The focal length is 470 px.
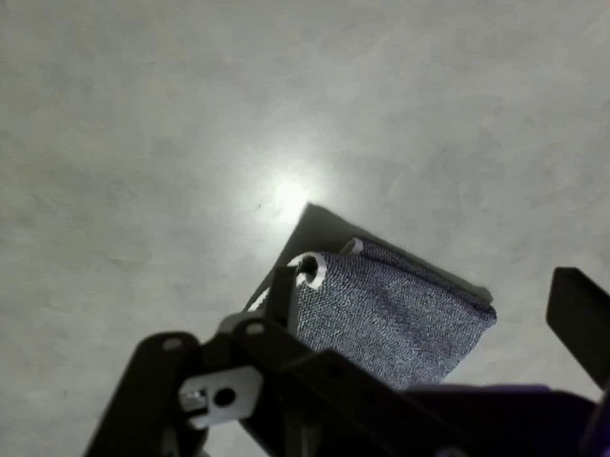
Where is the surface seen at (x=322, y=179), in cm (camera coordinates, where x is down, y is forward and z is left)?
(-4.2, 40.0, -1.5)

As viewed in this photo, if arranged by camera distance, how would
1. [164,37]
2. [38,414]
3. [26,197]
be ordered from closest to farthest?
[164,37], [26,197], [38,414]

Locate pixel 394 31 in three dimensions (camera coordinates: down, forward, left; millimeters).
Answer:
(-145, 340, -66)

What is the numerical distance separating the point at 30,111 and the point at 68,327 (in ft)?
0.70

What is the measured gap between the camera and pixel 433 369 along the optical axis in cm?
48.4

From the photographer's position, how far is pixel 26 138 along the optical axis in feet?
1.20

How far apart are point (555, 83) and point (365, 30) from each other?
0.540 feet

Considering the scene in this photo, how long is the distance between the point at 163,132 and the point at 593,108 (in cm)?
35.5

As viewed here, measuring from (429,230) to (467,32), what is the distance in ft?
0.58

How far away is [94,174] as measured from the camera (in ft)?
1.26

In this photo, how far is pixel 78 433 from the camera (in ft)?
1.81

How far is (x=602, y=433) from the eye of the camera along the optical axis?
7.1 cm

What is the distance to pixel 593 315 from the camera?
5.04 inches

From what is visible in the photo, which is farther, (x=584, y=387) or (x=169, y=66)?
(x=584, y=387)

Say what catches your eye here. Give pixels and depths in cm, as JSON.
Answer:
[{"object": "towel", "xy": [390, 317], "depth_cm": 42.4}]

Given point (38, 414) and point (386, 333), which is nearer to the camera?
point (386, 333)

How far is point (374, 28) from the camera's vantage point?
338mm

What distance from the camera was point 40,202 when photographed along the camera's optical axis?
0.39 m
